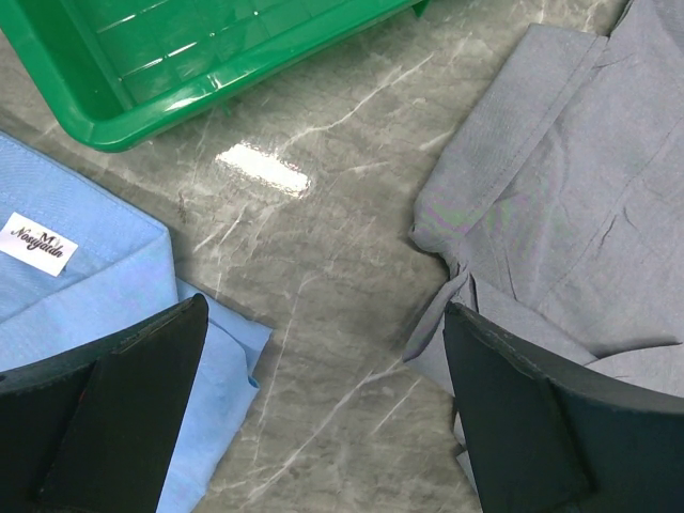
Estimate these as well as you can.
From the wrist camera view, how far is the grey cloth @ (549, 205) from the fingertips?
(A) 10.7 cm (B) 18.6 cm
(B) 18.6 cm
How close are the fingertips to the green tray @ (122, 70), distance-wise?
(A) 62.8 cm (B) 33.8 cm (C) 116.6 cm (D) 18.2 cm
(D) 18.2 cm
